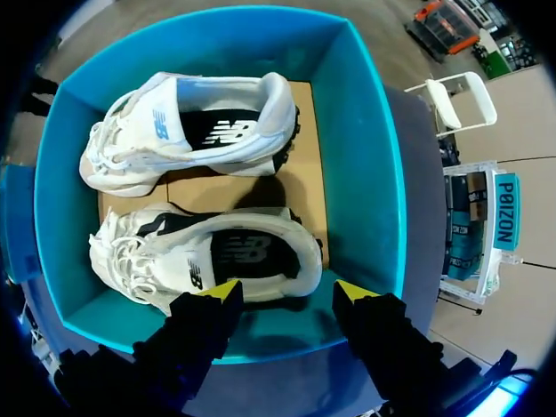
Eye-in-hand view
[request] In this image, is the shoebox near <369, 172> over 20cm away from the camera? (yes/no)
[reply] No
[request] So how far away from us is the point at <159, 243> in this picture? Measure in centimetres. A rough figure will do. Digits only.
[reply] 13
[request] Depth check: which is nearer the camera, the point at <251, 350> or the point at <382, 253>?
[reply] point at <251, 350>
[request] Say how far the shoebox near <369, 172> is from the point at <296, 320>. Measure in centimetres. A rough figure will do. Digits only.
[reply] 14
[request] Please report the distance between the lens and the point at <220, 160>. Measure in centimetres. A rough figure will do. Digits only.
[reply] 15
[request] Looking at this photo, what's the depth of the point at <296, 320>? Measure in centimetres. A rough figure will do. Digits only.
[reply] 14
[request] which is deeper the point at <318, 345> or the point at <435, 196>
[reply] point at <435, 196>
